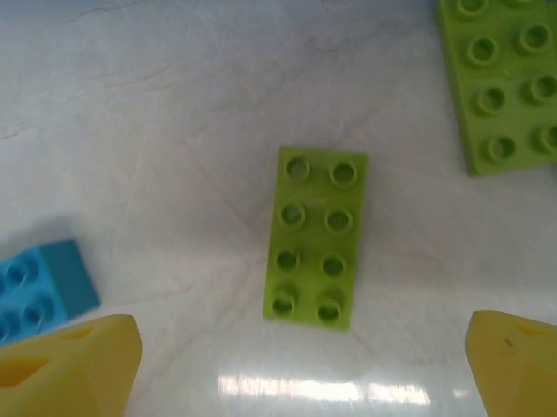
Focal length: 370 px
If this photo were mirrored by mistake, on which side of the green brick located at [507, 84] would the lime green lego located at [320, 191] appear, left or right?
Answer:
right
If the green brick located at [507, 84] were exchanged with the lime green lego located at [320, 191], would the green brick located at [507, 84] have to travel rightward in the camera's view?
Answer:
no
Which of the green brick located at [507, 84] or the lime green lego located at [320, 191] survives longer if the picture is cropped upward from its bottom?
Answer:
the green brick
